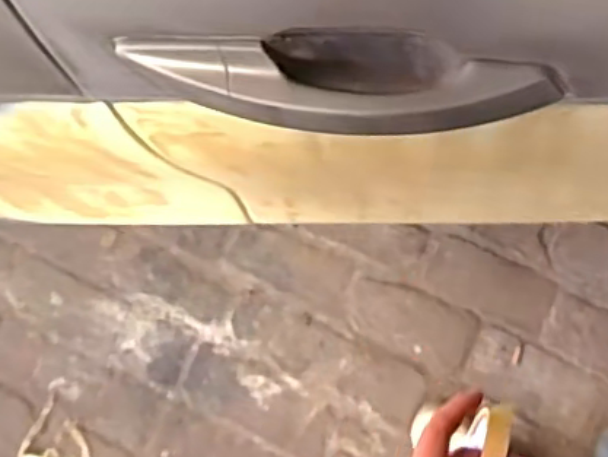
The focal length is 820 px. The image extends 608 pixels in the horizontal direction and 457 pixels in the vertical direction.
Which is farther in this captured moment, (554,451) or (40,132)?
(554,451)

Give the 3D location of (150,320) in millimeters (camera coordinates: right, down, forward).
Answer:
(-271, 166, 1526)

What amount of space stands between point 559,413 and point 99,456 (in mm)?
810

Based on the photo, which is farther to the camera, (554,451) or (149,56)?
(554,451)

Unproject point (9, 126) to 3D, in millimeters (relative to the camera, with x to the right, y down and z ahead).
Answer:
(-200, -71, 587)

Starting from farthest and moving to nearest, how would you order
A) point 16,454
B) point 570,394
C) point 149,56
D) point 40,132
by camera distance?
point 16,454 > point 570,394 > point 40,132 > point 149,56

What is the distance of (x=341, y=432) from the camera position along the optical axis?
4.749 feet

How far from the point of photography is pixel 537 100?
476 mm

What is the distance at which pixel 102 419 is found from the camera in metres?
1.507

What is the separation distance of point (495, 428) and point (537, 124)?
0.207 meters

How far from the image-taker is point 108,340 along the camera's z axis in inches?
60.49

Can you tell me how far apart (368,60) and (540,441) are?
109.2 centimetres

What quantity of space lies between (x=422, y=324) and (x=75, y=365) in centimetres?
63.0

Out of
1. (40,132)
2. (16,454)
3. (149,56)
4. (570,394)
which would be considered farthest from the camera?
(16,454)

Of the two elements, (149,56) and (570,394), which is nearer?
(149,56)

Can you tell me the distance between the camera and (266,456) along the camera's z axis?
1468 millimetres

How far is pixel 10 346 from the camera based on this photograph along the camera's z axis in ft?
5.017

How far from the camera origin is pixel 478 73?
0.456m

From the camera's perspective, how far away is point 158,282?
1516mm

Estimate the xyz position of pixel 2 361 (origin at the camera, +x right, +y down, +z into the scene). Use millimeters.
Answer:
(-531, 236, 1534)

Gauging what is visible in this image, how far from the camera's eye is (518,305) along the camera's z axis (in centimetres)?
140.1

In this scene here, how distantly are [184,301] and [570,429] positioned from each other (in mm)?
725

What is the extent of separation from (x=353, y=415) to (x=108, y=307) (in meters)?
0.483
